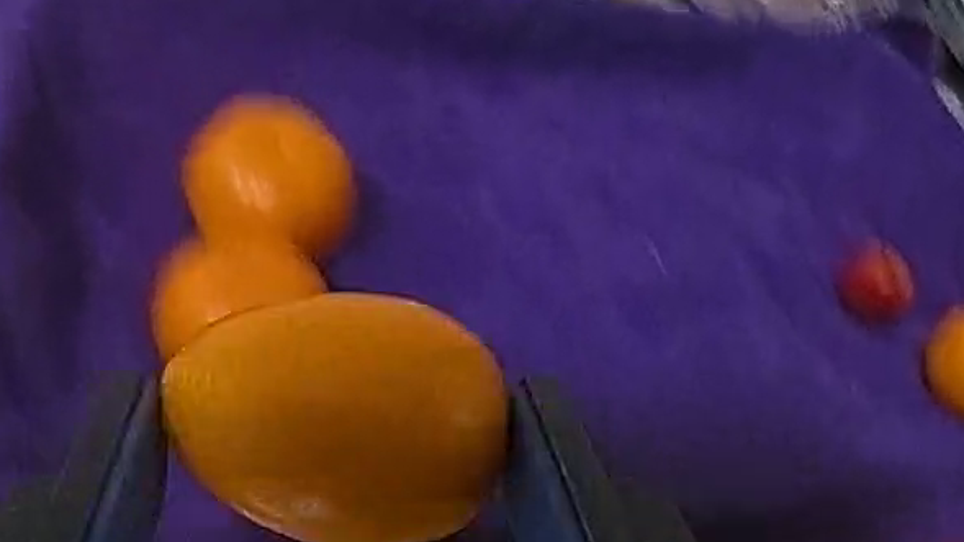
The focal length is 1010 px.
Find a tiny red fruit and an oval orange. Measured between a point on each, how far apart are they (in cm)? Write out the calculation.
Tiny red fruit: pixel (871, 282), depth ≈ 27.5 cm
Oval orange: pixel (344, 423), depth ≈ 10.7 cm
Gap across the image ≈ 16.4 cm
Depth gap = 27.5 - 10.7 = 16.8 cm
Straight-line distance = √(gap across the image² + depth gap²) = √(16.4² + 16.8²) = 23.5 cm
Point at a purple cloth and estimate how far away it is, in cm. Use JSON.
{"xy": [635, 194], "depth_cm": 31.5}
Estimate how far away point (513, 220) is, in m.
0.29
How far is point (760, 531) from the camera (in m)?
0.18
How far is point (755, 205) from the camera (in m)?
0.32
